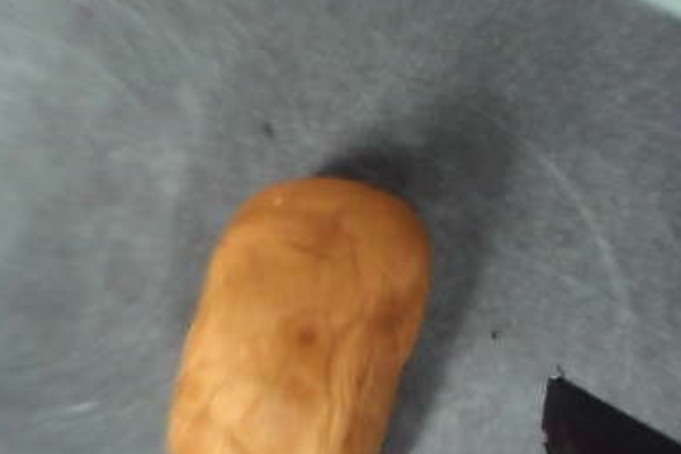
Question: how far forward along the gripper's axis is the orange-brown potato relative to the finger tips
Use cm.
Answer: Approx. 4.1 centimetres.

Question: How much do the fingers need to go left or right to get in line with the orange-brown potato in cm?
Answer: From here, 1.0 centimetres right.

